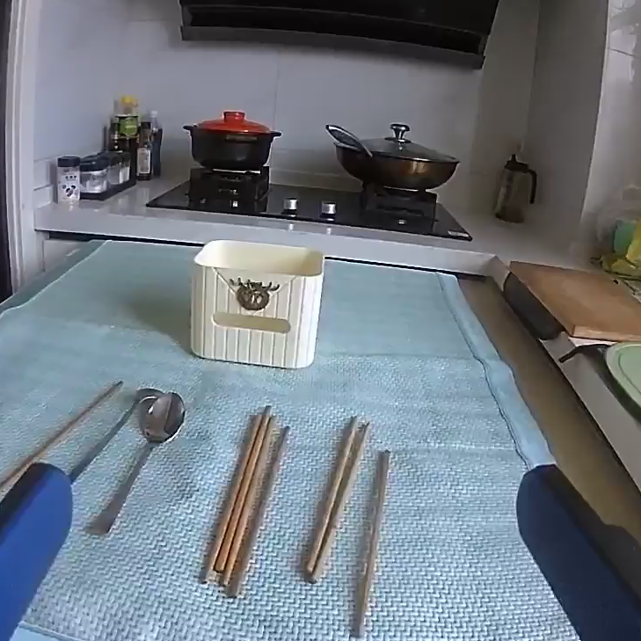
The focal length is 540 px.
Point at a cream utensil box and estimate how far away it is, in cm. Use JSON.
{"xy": [254, 295], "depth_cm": 65.6}
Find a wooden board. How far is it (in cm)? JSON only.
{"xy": [591, 306], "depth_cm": 77.0}
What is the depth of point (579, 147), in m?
1.142
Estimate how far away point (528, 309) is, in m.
0.847
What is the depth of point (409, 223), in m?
1.260
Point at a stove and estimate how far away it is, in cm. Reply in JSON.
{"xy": [210, 191], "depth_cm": 133.4}
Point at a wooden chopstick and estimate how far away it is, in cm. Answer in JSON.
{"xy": [381, 477], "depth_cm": 49.9}
